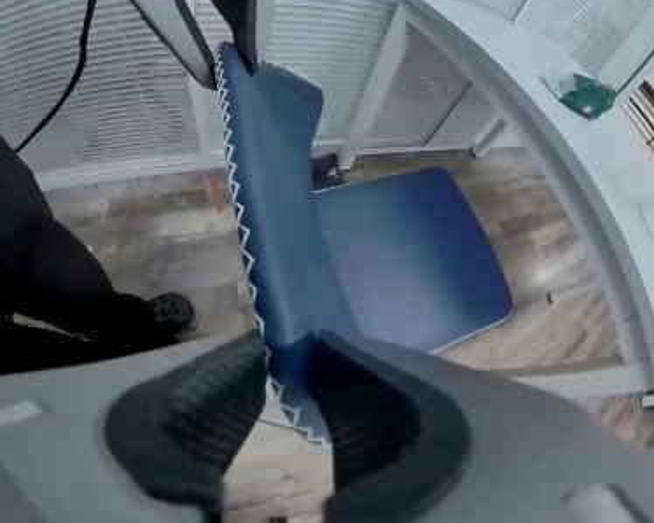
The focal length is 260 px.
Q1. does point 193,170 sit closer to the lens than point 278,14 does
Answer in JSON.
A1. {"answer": false}

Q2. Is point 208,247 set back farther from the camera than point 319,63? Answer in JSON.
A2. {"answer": true}

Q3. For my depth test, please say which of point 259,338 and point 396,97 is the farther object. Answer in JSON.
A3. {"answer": "point 396,97"}

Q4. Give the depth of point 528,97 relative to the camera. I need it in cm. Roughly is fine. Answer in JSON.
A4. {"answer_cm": 33}

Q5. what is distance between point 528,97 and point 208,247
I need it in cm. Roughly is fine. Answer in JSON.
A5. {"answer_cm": 95}

